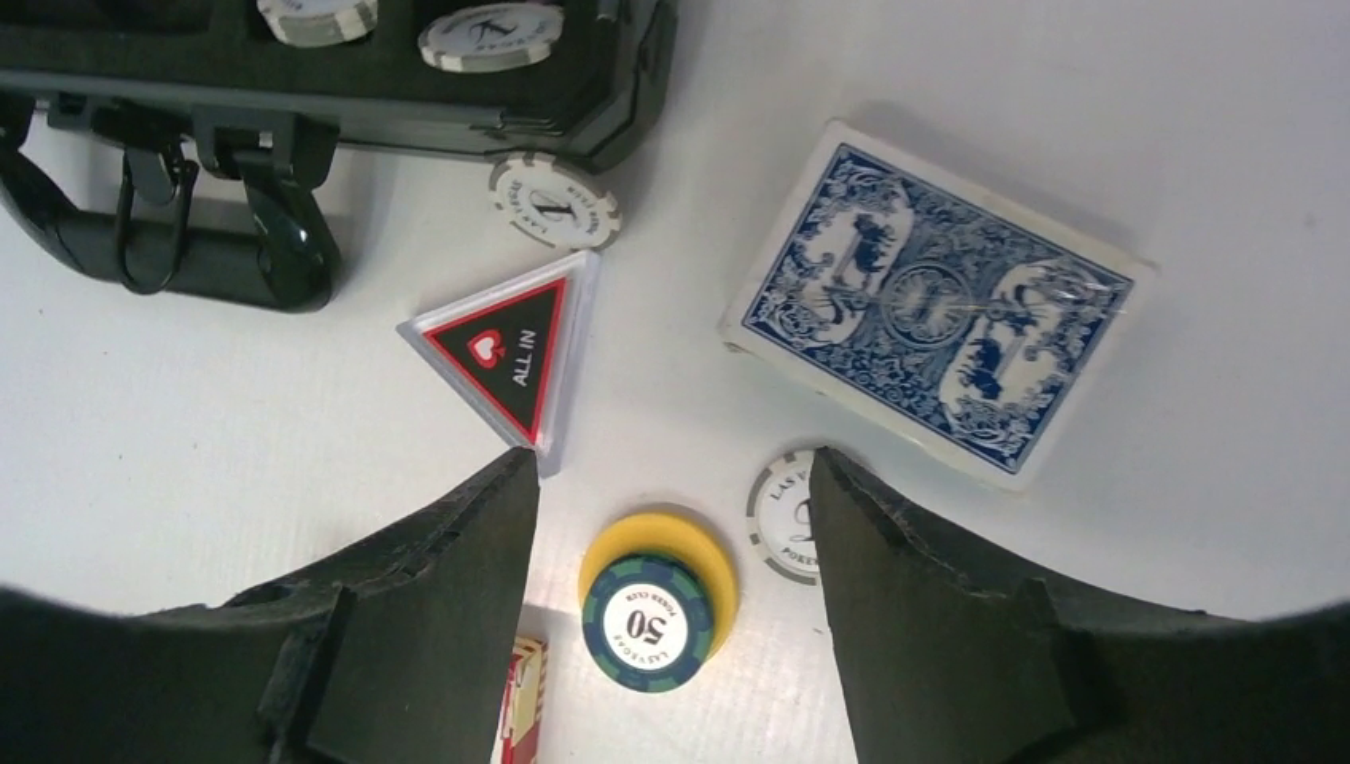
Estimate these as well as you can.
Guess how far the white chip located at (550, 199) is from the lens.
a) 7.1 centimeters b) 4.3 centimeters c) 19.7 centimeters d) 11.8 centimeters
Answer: c) 19.7 centimeters
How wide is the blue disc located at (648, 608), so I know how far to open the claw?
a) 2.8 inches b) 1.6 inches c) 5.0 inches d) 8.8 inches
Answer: b) 1.6 inches
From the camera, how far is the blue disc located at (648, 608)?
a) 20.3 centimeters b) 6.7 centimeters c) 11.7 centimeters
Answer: a) 20.3 centimeters
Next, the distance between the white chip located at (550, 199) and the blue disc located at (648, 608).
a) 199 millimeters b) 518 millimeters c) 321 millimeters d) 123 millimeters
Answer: d) 123 millimeters
